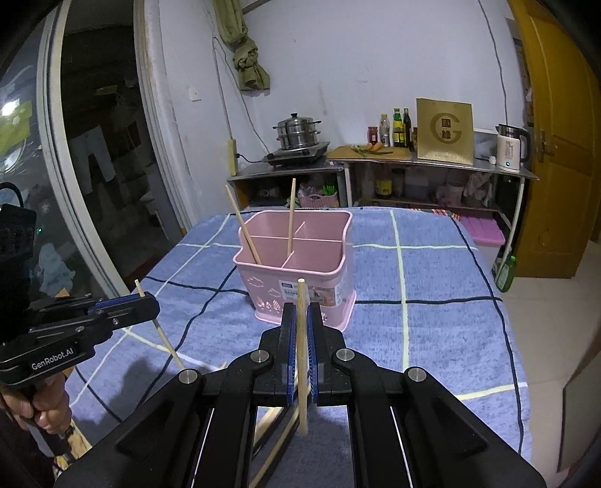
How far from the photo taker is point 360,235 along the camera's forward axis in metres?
0.500

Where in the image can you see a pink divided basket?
(300, 270)

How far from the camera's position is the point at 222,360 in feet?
0.956

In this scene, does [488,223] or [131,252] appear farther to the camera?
[131,252]

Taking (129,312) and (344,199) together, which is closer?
(129,312)

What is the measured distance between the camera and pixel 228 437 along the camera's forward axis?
44 millimetres

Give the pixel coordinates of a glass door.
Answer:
(94, 169)

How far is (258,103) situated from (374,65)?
91.0 cm

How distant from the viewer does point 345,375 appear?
0.073 meters

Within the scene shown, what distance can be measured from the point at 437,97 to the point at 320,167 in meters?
0.948

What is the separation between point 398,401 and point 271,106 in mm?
1853

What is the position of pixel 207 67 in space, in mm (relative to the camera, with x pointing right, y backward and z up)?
(-572, -1014, 1157)

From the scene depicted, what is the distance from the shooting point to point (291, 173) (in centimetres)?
121.8

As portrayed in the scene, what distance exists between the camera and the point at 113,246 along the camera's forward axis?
2470 mm

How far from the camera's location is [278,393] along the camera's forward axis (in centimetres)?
6.4

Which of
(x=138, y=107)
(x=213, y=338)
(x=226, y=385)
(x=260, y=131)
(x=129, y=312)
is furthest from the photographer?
(x=138, y=107)

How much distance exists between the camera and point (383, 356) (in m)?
0.255

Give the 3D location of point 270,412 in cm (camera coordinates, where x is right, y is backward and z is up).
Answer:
(-3.2, -21.9, -18.5)

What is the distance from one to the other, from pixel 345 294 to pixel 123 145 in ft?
10.920
